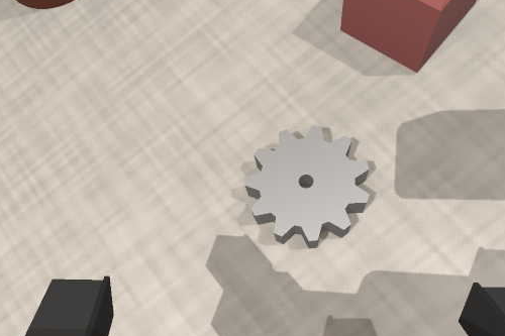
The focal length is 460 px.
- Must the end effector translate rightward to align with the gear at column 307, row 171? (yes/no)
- Yes
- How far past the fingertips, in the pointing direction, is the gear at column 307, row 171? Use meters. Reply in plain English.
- Depth-wise, along the approach, the gear at column 307, row 171 lies in front of the fingers by 0.072 m.
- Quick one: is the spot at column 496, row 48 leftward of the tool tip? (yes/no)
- No
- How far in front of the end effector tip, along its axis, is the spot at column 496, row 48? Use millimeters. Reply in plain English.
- Ignoring sideways offset, the spot at column 496, row 48 is ahead of the fingertips along the gripper's axis by 107 mm.
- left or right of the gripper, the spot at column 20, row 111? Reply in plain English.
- Relative to the gripper, the spot at column 20, row 111 is on the left.
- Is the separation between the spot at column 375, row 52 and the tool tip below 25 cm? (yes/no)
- Yes
